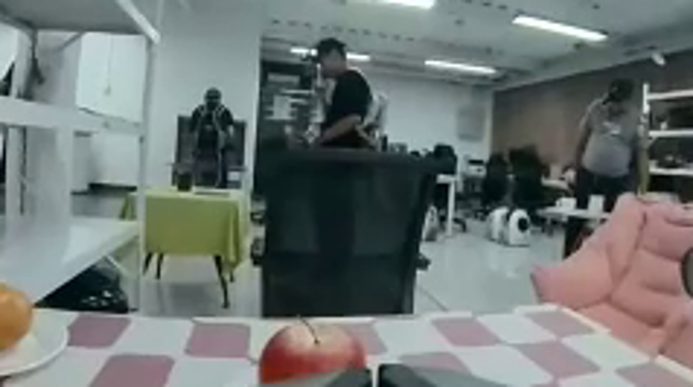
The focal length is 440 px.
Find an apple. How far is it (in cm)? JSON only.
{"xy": [313, 353], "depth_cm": 28.7}
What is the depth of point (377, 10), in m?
5.02
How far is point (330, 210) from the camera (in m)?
1.21
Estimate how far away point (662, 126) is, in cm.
449.1
